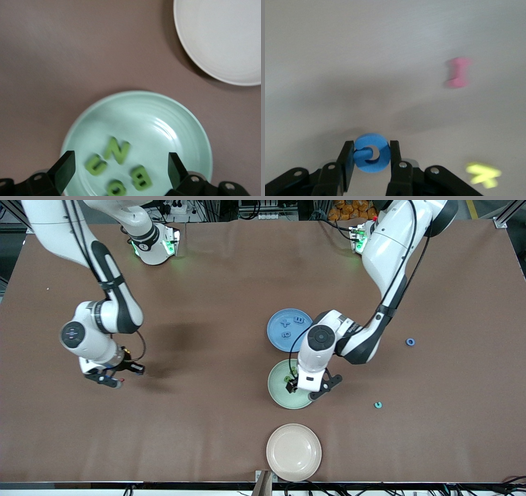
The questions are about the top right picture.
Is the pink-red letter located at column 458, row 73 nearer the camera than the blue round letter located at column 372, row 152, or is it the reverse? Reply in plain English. The pink-red letter located at column 458, row 73 and the blue round letter located at column 372, row 152 differ in depth, and the closer of them is the blue round letter.
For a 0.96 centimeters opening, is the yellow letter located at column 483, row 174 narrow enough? no
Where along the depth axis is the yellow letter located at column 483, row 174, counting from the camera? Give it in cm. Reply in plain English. Measured from the camera, the yellow letter located at column 483, row 174 is 20.8 centimeters away.
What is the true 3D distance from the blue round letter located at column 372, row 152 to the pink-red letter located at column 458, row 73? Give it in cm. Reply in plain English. The distance from the blue round letter located at column 372, row 152 to the pink-red letter located at column 458, row 73 is 12.7 centimeters.
